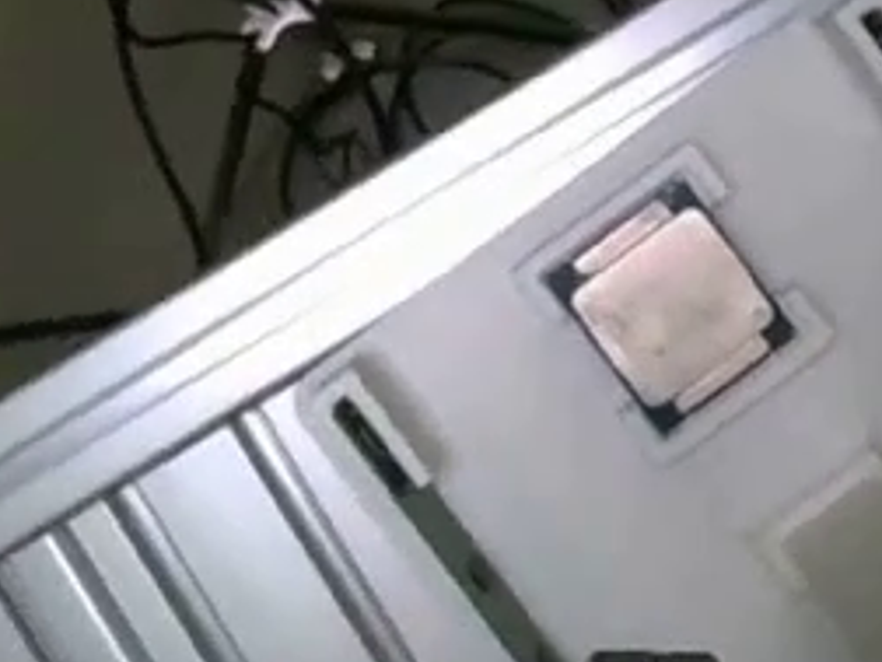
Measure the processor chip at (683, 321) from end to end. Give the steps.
True size ~ 5.0 cm
Endpoints: (614, 229), (729, 383)
Size in the image = sqrt((729 - 614)**2 + (383 - 229)**2) = 192 px
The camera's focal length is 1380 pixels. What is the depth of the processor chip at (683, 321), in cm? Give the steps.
Depth = focal length * true size / size in the image = 1380 * 5.0 / 192 = 35.9 cm
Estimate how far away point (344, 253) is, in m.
0.38
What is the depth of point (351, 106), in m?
1.09
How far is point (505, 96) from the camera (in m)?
0.38
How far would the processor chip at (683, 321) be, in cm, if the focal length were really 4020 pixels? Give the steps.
Depth = focal length * true size / size in the image = 4020 * 5.0 / 192 = 104.7 cm
